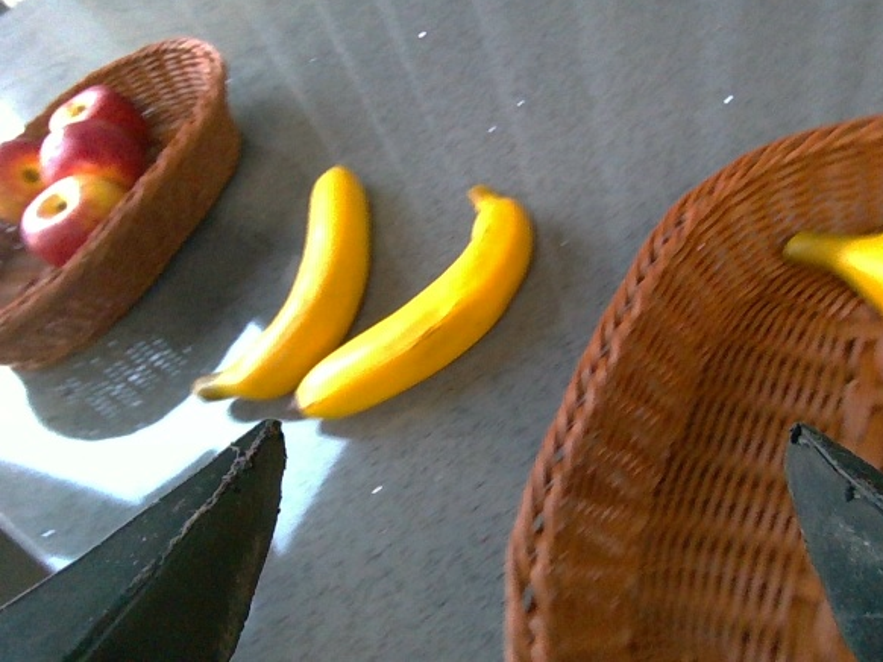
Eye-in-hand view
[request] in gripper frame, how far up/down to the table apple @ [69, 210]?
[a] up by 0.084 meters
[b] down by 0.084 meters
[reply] [b]
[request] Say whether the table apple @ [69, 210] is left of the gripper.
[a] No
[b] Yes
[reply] [b]
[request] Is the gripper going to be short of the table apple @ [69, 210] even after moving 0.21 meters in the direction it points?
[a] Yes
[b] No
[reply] [a]
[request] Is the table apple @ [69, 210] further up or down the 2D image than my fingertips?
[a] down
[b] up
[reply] [b]
